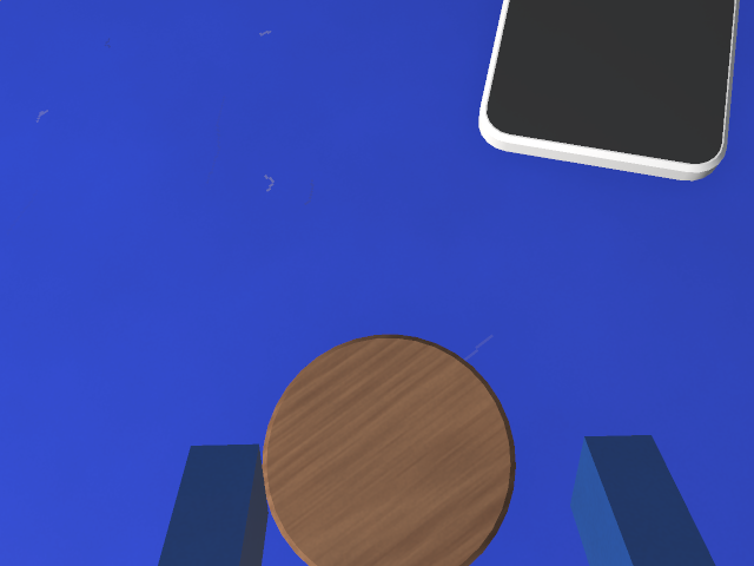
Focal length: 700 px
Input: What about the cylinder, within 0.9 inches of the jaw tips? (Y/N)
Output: Y
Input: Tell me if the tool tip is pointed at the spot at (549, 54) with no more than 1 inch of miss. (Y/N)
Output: N
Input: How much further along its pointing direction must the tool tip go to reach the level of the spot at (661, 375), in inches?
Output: About 1.8 inches.
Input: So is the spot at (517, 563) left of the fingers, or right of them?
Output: Looks like right.
